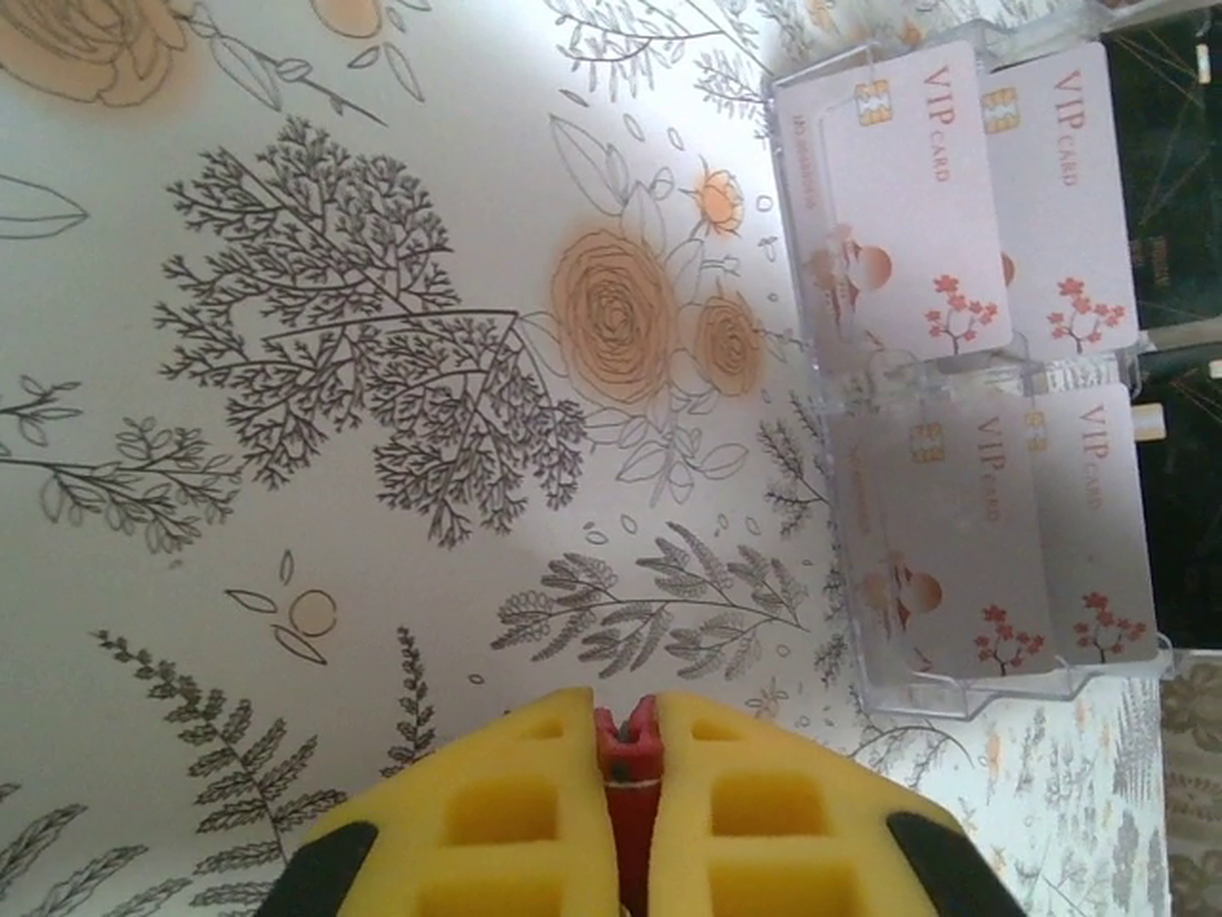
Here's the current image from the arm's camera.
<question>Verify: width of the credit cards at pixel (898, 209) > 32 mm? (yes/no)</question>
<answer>Yes</answer>
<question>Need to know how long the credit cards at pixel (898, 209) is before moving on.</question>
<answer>About 90 mm</answer>
